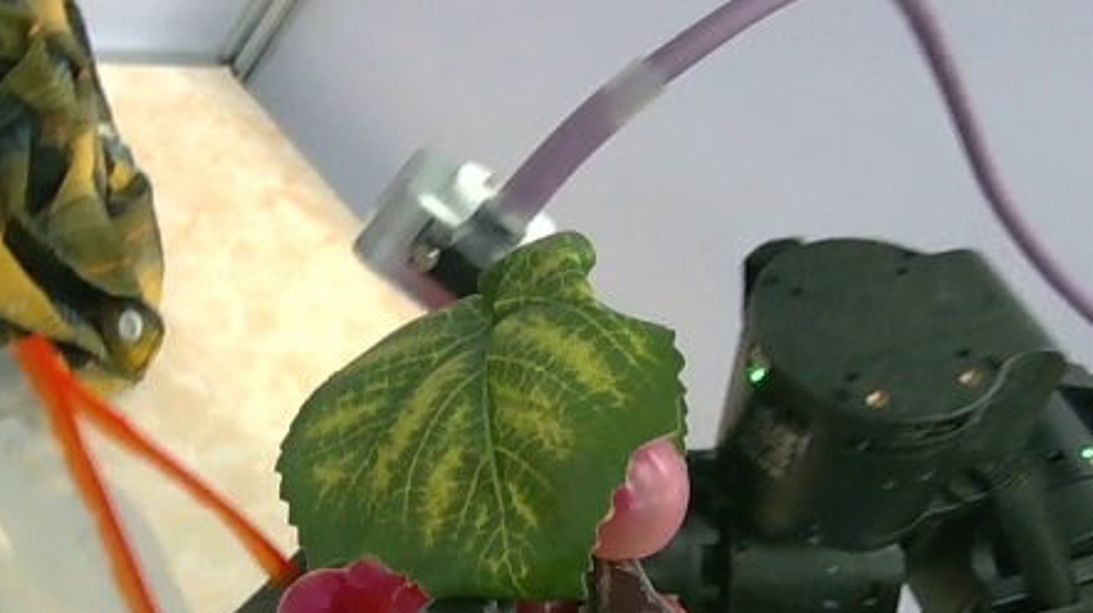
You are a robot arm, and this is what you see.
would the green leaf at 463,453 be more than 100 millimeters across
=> No
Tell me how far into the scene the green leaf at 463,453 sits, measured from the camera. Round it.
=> 11 centimeters
